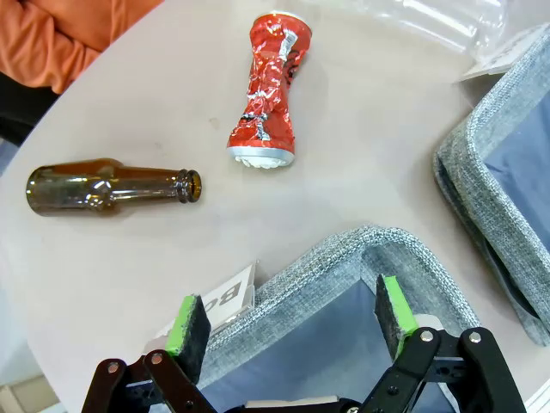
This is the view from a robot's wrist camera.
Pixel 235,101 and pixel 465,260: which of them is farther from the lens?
pixel 235,101
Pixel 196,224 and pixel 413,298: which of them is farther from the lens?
pixel 196,224
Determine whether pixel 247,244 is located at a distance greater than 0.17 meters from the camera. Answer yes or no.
Yes
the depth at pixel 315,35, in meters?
0.264
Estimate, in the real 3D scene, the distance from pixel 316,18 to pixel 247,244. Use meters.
0.227
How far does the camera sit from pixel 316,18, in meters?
0.266
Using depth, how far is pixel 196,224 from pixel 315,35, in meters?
0.208
